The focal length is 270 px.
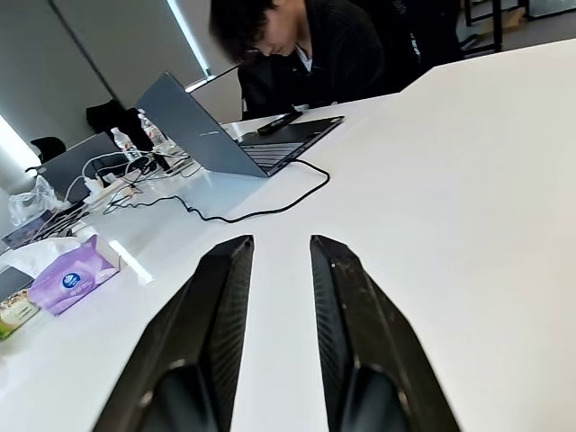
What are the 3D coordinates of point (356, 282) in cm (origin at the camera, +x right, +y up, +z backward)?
(1.7, -1.3, -6.8)

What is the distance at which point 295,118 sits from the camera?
0.869 meters

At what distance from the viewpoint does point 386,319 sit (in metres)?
0.060

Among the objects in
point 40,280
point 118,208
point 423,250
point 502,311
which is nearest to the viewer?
point 502,311

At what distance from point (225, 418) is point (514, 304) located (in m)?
0.200

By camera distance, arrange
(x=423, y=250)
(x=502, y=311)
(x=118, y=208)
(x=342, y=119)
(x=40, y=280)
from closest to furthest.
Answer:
(x=502, y=311) → (x=423, y=250) → (x=40, y=280) → (x=342, y=119) → (x=118, y=208)

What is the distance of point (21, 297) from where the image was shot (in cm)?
51.0

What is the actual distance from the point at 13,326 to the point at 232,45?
0.842m

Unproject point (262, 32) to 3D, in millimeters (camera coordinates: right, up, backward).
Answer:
(-79, 557, -766)

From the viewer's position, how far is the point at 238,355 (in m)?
0.078

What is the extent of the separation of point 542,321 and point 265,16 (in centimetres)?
89.2

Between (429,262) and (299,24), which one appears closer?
(429,262)

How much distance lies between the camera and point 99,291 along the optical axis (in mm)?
486

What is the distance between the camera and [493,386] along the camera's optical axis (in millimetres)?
152

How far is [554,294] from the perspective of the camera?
0.173m

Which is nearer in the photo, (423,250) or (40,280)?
(423,250)

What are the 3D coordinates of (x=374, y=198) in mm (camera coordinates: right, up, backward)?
(107, 42, -345)

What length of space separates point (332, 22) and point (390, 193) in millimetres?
682

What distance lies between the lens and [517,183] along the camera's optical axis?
0.857 ft

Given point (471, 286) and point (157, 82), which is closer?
point (471, 286)

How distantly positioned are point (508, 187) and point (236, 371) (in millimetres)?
303

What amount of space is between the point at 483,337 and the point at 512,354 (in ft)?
0.054

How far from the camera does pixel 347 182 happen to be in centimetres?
40.4
